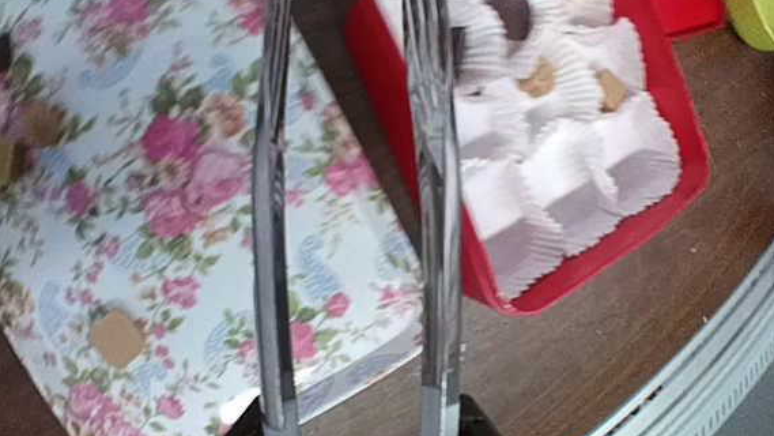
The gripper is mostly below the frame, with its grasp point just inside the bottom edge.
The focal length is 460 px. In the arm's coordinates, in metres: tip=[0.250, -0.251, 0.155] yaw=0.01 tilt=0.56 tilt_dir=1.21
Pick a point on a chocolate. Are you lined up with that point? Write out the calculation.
Chocolate: pixel (509, 10)
Where the gripper would land: (299, 307)
Gap right in the image ≈ 0.117 m
Gap up in the image ≈ 0.169 m
Image right, in the arm's axes = (cos(yaw), sin(yaw)) = (cos(0.01), sin(0.01)) = (1.000, 0.010)
Image up, in the arm's axes = (-sin(yaw), cos(yaw)) = (-0.010, 1.000)
Move = gap right × image right + gap up × image up = 0.117 × (1.000, 0.010) + 0.169 × (-0.010, 1.000) = (0.115, 0.170) m
Goal = tip + move = (0.250, -0.251) + (0.115, 0.170) = (0.365, -0.081) m
Distance to move = √(0.115² + 0.170²) = 0.205 m
Lined up (within 0.02 m)? 0.205 ≥ 0.02, so no
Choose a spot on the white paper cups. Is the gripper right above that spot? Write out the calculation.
White paper cups: pixel (563, 179)
Where the gripper would land: (299, 307)
Gap right in the image ≈ 0.159 m
Gap up in the image ≈ 0.070 m
Image right, in the arm's axes = (cos(yaw), sin(yaw)) = (cos(0.01), sin(0.01)) = (1.000, 0.010)
Image up, in the arm's axes = (-sin(yaw), cos(yaw)) = (-0.010, 1.000)
Move = gap right × image right + gap up × image up = 0.159 × (1.000, 0.010) + 0.070 × (-0.010, 1.000) = (0.158, 0.072) m
Goal = tip + move = (0.250, -0.251) + (0.158, 0.072) = (0.408, -0.179) m
Distance to move = √(0.158² + 0.072²) = 0.174 m
Lined up (within 0.02 m)? 0.174 ≥ 0.02, so no
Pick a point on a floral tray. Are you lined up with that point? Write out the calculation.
Floral tray: pixel (184, 17)
Where the gripper would land: (299, 307)
Gap right in the image ≈ -0.067 m
Gap up in the image ≈ 0.153 m
Image right, in the arm's axes = (cos(yaw), sin(yaw)) = (cos(0.01), sin(0.01)) = (1.000, 0.010)
Image up, in the arm's axes = (-sin(yaw), cos(yaw)) = (-0.010, 1.000)
Move = gap right × image right + gap up × image up = -0.067 × (1.000, 0.010) + 0.153 × (-0.010, 1.000) = (-0.069, 0.152) m
Goal = tip + move = (0.250, -0.251) + (-0.069, 0.152) = (0.181, -0.099) m
Distance to move = √((-0.069)² + 0.152²) = 0.167 m
Lined up (within 0.02 m)? 0.167 ≥ 0.02, so no
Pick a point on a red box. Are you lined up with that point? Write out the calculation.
Red box: pixel (391, 97)
Where the gripper would land: (299, 307)
Gap right in the image ≈ 0.039 m
Gap up in the image ≈ 0.105 m
Image right, in the arm's axes = (cos(yaw), sin(yaw)) = (cos(0.01), sin(0.01)) = (1.000, 0.010)
Image up, in the arm's axes = (-sin(yaw), cos(yaw)) = (-0.010, 1.000)
Move = gap right × image right + gap up × image up = 0.039 × (1.000, 0.010) + 0.105 × (-0.010, 1.000) = (0.038, 0.105) m
Goal = tip + move = (0.250, -0.251) + (0.038, 0.105) = (0.288, -0.146) m
Distance to move = √(0.038² + 0.105²) = 0.112 m
Lined up (within 0.02 m)? 0.112 ≥ 0.02, so no
